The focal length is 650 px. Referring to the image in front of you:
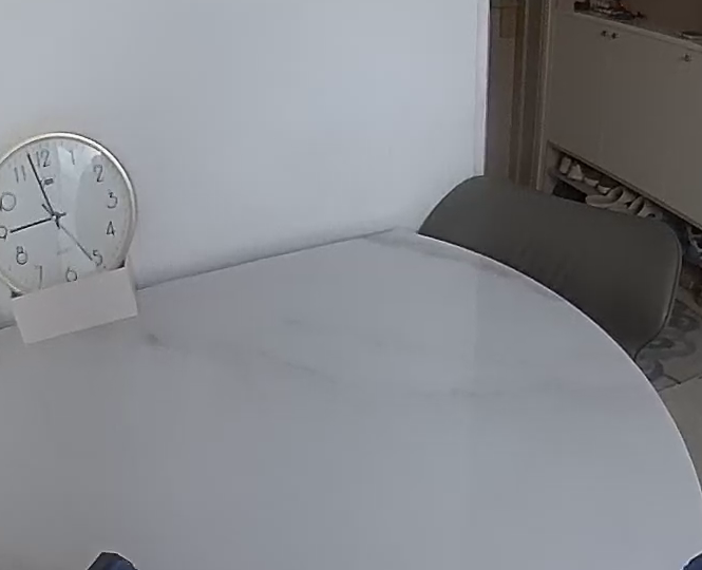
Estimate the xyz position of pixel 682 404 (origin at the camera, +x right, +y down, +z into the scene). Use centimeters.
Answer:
(100.6, 34.4, 177.5)

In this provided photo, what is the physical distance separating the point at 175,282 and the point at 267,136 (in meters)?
0.277

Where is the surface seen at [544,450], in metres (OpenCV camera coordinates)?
(0.209, 0.177, 0.669)

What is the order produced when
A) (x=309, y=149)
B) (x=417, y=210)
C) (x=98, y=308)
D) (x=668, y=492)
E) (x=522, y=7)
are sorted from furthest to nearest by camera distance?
(x=522, y=7) > (x=417, y=210) > (x=309, y=149) > (x=98, y=308) > (x=668, y=492)

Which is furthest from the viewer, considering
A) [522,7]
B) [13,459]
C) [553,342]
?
[522,7]

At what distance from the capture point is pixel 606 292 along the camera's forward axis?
950 mm

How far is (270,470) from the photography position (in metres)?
0.674

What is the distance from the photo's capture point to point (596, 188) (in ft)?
8.710

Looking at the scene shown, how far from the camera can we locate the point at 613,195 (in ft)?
8.422

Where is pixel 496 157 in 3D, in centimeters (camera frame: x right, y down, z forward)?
(70.0, -63.5, 310.7)

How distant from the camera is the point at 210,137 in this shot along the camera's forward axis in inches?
38.69

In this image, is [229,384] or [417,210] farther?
[417,210]

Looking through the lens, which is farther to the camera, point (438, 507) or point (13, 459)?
point (13, 459)

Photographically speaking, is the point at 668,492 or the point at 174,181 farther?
the point at 174,181

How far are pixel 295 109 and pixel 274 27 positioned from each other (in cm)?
13.9

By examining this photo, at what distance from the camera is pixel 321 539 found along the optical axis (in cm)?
58.9

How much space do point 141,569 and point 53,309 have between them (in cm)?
48.8

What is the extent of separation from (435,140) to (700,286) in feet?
5.169

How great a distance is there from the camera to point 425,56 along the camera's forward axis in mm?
1047

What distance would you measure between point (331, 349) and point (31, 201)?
506 millimetres

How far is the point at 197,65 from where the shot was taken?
923 mm

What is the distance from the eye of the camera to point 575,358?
31.80 inches

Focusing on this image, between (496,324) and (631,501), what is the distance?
1.126 ft
